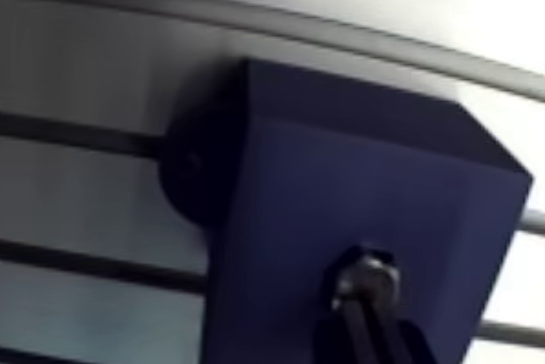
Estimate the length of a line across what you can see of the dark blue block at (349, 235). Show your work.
True size ≈ 7.6 cm
Endpoints: (219, 213), (502, 261)
Size in the image = √((502 − 219)² + (261 − 213)²) = 287 px
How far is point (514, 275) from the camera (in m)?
0.26
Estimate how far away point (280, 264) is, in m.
0.18
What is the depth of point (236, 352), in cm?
19.2
